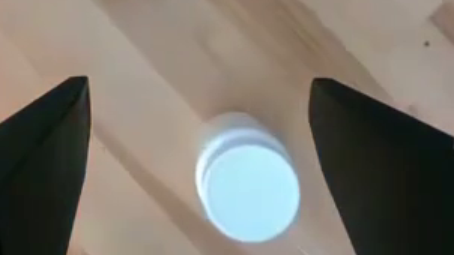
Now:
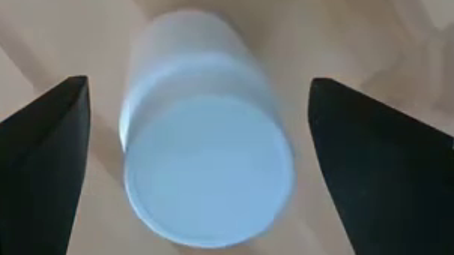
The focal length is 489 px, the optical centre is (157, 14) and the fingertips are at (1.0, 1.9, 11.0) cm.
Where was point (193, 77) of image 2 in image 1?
[235, 141]
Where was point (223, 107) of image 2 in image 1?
[254, 154]
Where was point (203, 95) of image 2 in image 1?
[243, 147]
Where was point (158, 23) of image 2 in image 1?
[211, 122]
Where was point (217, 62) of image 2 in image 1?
[249, 133]
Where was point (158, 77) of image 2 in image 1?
[214, 145]
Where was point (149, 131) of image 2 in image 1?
[213, 175]
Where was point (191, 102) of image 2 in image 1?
[236, 153]
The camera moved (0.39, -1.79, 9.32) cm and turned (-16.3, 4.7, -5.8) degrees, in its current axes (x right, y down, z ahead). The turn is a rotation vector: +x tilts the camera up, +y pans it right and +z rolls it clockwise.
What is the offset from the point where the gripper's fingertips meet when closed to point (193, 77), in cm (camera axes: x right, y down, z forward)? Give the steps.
Same point in image 1: (235, 141)
Lens distortion: small
Without the rotation = (235, 141) rotated by (16.3, -4.7, 5.8) degrees = (186, 4)
Parallax in y = 4 - 77 = -73 px
Pixels from centre = 4 - 14 = -10 px
Depth = (focal length * move down - pixels from centre * move ahead) / parallax = (489 * (-1.79) - (-10) * 9.32) / (-73) = (-875.31 - (-93.2)) / (-73) = -782.11 / (-73) = 10.7 cm
Right of the camera = (x - centre x) * depth / focal length = (193 - 157) * 10.7 / 489 = 0.8 cm
Down from the camera = (y - centre y) * depth / focal length = (77 - 14) * 10.7 / 489 = 1.4 cm
Offset = (right, down, depth) - fingertips = (0.8, 1.4, 10.7) - (1.0, 1.9, 11.0) = (-0.2, -0.5, -0.3) cm
Between the fingers? yes
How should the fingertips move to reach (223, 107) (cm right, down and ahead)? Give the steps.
Same point in image 1: (254, 154)
Lens distortion: small
Without the rotation = (254, 154) rotated by (16.3, -4.7, 5.8) degrees = (203, 17)
Parallax in y = 17 - 107 = -90 px
Pixels from centre = 17 - 14 = 3 px
Depth = (focal length * move down - pixels from centre * move ahead) / parallax = (489 * (-1.79) - 3 * 9.32) / (-90) = (-875.31 - 27.96) / (-90) = -903.27 / (-90) = 10.0 cm
Right of the camera = (x - centre x) * depth / focal length = (223 - 157) * 10.0 / 489 = 1.3 cm
Down from the camera = (y - centre y) * depth / focal length = (107 - 14) * 10.0 / 489 = 1.9 cm
Offset = (right, down, depth) - fingertips = (1.3, 1.9, 10.0) - (1.0, 1.9, 11.0) = (0.3, 0.0, -1.0) cm
Between the fingers? yes
